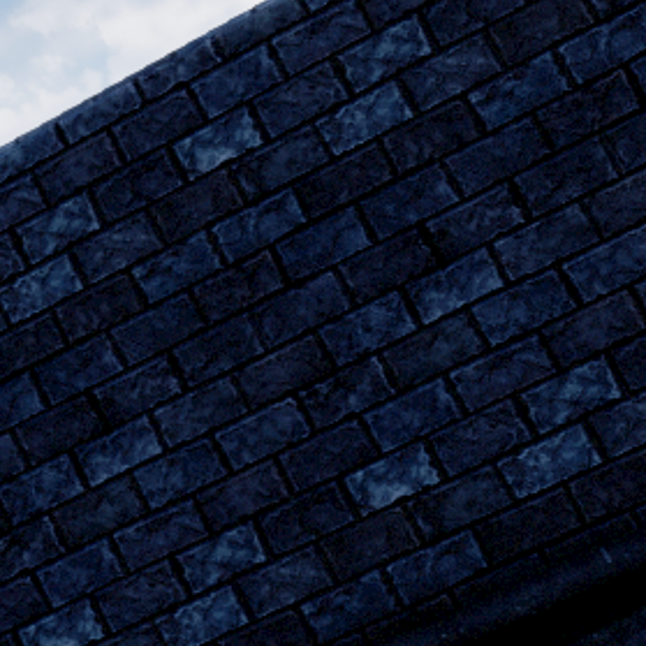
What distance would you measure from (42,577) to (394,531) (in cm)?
146

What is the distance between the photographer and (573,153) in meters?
3.01

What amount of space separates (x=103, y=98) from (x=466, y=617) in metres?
2.50

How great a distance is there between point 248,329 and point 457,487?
101 centimetres

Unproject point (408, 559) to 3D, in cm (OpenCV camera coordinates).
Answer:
(30, 90, 316)

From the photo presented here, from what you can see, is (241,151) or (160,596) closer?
(241,151)

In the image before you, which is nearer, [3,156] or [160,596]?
[3,156]

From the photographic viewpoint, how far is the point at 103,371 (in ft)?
9.90

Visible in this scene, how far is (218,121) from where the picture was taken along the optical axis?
2926mm

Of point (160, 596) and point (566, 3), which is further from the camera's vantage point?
point (160, 596)

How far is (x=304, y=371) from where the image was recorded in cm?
306

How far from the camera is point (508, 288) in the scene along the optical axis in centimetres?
306

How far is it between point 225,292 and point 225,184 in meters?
0.44

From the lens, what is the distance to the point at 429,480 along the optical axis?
3.13 m

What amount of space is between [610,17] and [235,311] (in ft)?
6.06

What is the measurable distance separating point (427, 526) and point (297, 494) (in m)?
0.51

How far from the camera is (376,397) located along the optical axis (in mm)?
3086

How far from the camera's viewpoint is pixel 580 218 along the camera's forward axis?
3044mm

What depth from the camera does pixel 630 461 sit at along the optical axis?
3.16m

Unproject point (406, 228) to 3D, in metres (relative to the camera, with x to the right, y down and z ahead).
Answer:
(0.31, -0.39, 3.01)

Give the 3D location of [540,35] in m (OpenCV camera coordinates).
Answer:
(0.82, -1.13, 2.95)
